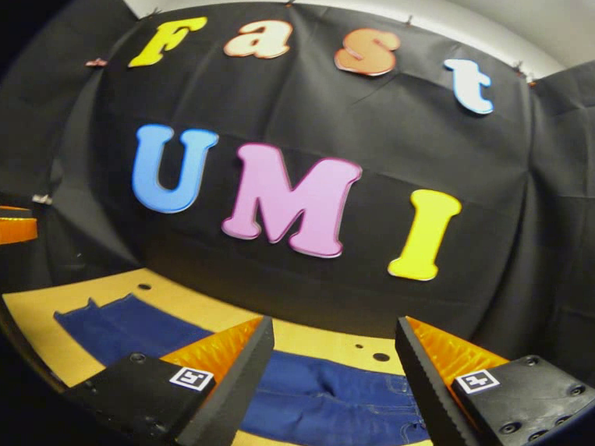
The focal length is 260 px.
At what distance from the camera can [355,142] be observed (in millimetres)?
693

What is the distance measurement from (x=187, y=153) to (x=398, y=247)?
0.746m

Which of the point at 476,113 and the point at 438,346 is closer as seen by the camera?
the point at 438,346

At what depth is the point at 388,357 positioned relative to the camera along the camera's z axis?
0.607 meters

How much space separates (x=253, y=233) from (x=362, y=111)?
0.545 metres

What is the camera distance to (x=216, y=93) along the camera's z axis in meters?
0.711

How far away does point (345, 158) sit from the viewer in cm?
70.2

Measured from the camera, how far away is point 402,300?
2.415 ft

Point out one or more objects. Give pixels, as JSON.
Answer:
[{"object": "jeans", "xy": [316, 410]}, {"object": "counter", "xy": [45, 319]}]

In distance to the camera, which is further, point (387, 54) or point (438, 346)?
point (387, 54)

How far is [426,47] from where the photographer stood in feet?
2.047

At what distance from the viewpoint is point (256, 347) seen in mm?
110

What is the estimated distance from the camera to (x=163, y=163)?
2.382ft

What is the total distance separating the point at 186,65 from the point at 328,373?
3.768 ft

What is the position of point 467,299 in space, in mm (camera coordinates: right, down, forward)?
(609, 337, 724)

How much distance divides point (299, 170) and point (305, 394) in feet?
2.199

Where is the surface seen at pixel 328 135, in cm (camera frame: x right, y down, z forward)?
(8.8, -29.8, 70.2)
